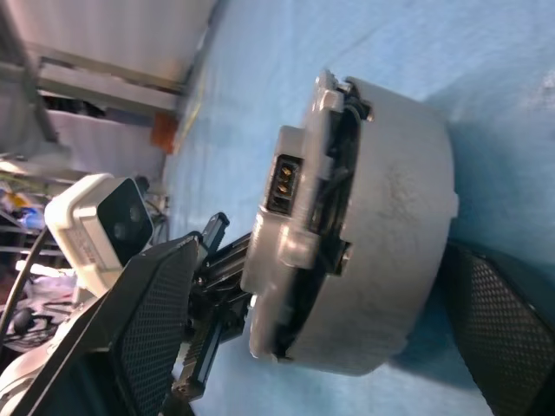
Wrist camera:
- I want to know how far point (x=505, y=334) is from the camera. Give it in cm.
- Around 6.8 centimetres.
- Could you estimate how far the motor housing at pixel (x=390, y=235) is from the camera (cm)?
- It's roughly 7.9 centimetres from the lens.
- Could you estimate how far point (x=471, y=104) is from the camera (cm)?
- Maybe 10.9 centimetres.
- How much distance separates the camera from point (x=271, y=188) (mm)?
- Point (x=271, y=188) sits about 91 millimetres away.
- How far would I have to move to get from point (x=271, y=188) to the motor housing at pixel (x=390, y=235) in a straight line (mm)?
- Somewhere around 32 millimetres.
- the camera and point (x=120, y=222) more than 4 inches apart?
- yes
